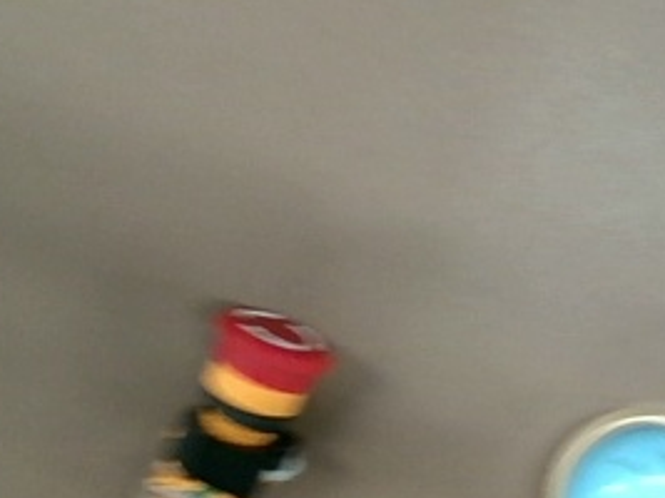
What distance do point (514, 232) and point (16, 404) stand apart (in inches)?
7.03

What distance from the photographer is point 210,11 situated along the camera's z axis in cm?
32.3

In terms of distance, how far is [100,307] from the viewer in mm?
333

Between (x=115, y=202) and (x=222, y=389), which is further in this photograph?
(x=115, y=202)

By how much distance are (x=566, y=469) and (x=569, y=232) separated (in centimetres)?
7.9

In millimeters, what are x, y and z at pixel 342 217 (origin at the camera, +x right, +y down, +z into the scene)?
(4, -10, 322)

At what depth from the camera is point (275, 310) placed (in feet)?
1.071

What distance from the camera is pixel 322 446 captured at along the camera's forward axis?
12.92 inches

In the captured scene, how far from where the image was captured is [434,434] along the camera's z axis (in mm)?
323

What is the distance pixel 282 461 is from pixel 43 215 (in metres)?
0.115

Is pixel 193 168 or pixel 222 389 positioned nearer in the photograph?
pixel 222 389

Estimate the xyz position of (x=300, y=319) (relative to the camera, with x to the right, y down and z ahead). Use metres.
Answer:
(-0.010, 0.024, 0.326)

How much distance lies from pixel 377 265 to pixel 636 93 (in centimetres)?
10.2

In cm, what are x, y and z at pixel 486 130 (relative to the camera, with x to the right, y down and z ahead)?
(5.1, -3.8, 31.5)

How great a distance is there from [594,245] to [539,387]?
5.1 centimetres

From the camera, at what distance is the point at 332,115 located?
32.0 centimetres

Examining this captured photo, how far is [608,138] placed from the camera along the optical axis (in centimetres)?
31.1

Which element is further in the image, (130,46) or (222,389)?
(130,46)

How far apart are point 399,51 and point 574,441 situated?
0.142 m

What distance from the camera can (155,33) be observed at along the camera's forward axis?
1.068 feet

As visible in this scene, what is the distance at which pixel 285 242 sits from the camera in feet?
1.066
